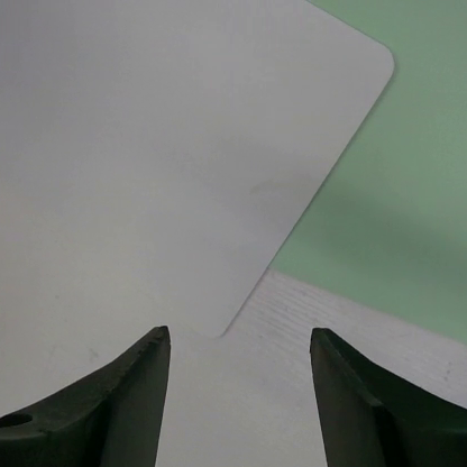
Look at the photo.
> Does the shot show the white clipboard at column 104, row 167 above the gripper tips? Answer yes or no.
yes
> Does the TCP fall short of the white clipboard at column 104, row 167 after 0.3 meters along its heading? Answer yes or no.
no
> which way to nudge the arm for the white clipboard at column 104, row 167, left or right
left
